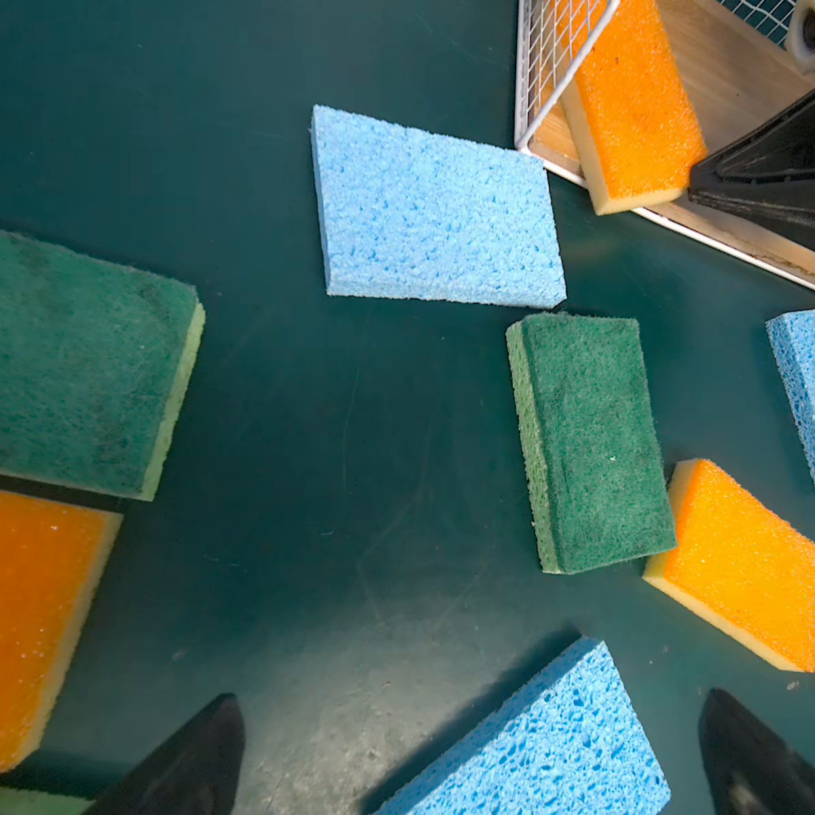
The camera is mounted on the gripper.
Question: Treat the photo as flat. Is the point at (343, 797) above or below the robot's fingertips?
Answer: Below.

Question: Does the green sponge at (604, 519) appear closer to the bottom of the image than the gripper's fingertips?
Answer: No.

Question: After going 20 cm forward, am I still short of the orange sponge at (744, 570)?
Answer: No.

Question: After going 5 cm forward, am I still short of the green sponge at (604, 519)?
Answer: Yes.

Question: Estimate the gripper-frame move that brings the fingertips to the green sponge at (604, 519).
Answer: 60 mm to the right; 41 mm down; 108 mm forward.

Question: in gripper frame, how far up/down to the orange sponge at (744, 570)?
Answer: 85 mm down.

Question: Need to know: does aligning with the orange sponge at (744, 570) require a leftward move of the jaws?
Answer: No.

